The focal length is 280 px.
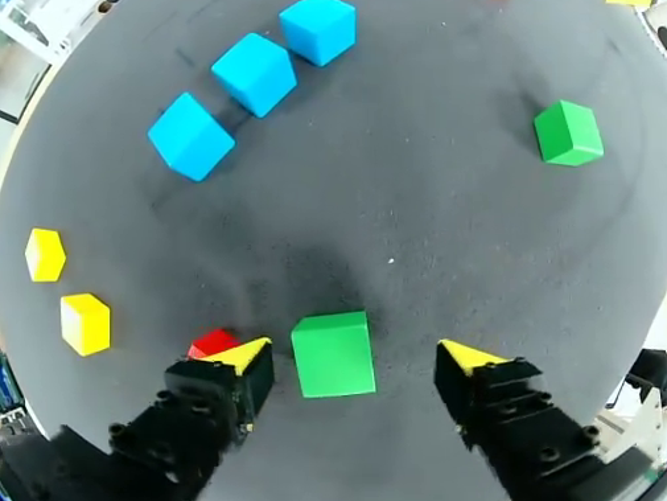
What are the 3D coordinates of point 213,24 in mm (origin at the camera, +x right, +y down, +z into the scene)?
(-95, -166, 142)

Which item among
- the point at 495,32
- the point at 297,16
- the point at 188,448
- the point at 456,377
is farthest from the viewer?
the point at 495,32

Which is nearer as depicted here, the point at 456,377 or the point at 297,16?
the point at 456,377

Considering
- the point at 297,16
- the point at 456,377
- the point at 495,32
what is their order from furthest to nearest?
the point at 495,32, the point at 297,16, the point at 456,377

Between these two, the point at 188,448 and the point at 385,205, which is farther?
the point at 385,205

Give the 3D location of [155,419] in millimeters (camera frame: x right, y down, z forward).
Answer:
(-47, 44, 51)

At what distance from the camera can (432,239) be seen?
0.420 ft

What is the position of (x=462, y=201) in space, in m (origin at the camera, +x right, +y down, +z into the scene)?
(0.065, -0.024, 0.127)

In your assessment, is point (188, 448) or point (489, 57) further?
point (489, 57)

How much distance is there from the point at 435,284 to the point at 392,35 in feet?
0.498

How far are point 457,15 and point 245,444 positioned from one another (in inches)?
12.48

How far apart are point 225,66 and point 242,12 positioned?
9.1cm

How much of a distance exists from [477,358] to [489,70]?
0.541 feet

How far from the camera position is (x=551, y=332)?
0.397 feet

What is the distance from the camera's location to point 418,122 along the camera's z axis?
0.130 meters

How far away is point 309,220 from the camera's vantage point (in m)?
0.132

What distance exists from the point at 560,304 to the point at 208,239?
203 millimetres

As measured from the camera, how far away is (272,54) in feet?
0.349

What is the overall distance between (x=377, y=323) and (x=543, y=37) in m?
0.252

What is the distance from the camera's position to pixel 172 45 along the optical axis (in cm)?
14.4

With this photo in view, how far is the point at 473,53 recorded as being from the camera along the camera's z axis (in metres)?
0.128

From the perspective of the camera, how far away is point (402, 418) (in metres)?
0.126

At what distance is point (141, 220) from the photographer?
0.460 ft
